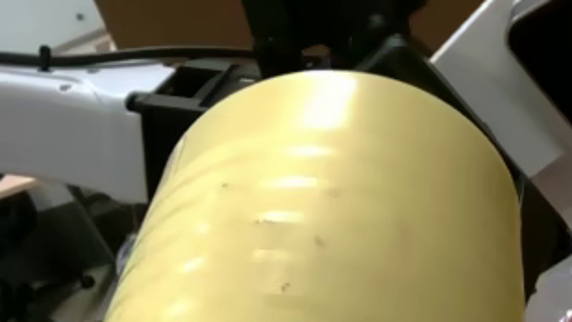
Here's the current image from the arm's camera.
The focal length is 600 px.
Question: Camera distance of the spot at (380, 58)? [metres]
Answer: About 0.163 m

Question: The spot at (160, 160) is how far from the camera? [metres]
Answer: About 0.267 m

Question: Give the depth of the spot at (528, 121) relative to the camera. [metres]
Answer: About 0.162 m

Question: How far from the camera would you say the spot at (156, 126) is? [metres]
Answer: About 0.261 m

